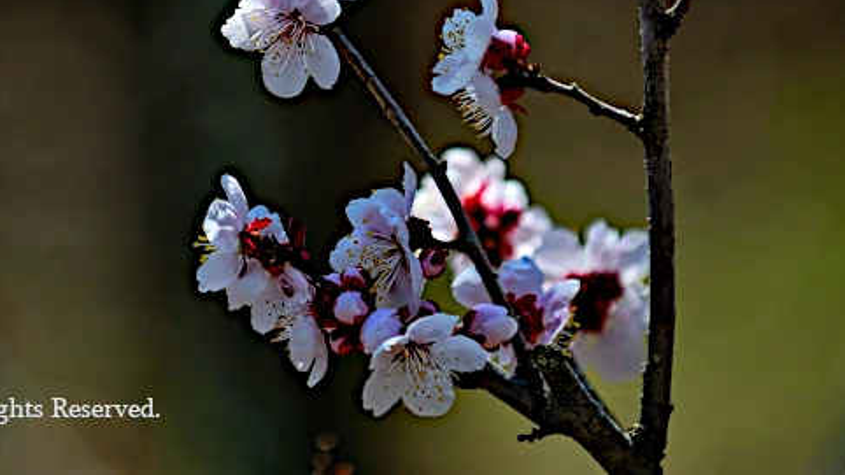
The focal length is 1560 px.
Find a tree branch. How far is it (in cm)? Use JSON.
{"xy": [579, 97], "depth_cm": 30.1}
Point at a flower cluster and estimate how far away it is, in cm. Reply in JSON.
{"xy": [402, 272], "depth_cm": 30.2}
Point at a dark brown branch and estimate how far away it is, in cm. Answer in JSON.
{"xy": [363, 74], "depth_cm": 30.8}
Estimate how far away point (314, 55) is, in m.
0.303
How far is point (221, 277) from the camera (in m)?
0.304
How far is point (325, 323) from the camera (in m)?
0.300
